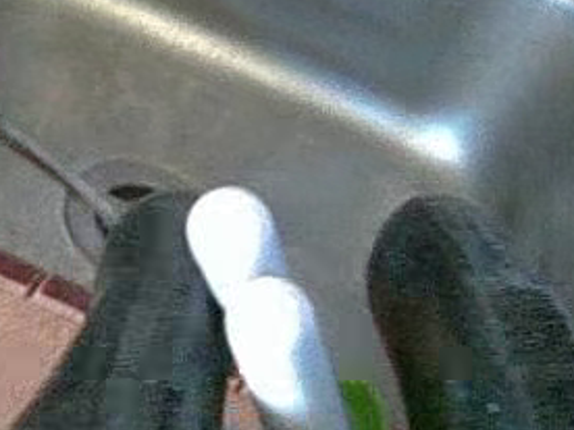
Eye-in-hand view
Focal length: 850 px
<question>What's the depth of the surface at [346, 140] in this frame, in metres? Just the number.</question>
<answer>0.516</answer>
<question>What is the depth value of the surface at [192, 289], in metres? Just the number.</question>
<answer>0.077</answer>
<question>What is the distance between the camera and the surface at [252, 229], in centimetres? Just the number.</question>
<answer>8.0</answer>
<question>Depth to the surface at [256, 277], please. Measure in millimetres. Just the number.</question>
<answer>77</answer>
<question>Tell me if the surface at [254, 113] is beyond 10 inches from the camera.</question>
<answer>yes</answer>
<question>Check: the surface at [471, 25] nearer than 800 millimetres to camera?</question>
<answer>yes</answer>
